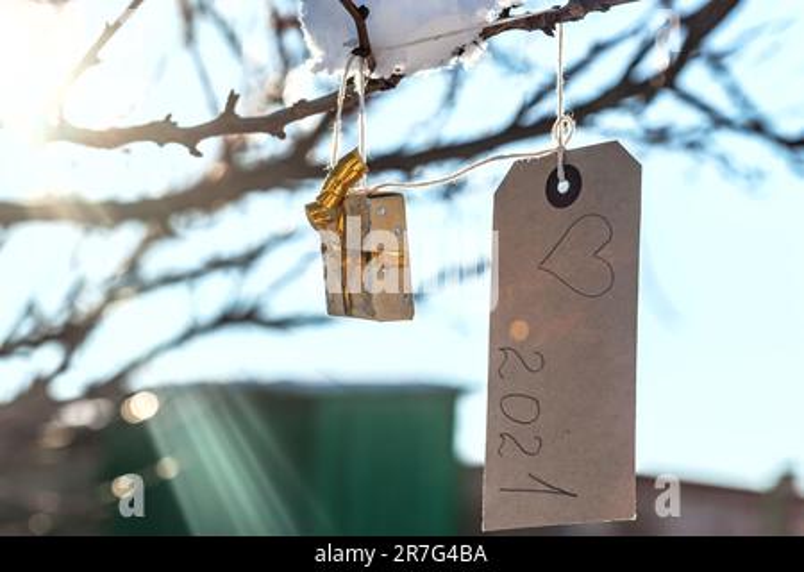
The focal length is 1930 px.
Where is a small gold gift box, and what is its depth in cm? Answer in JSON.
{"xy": [363, 247], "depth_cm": 54.0}
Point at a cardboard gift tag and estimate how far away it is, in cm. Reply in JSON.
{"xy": [565, 344], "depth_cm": 52.2}
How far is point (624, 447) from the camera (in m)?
0.512
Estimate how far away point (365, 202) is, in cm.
54.0
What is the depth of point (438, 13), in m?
0.537
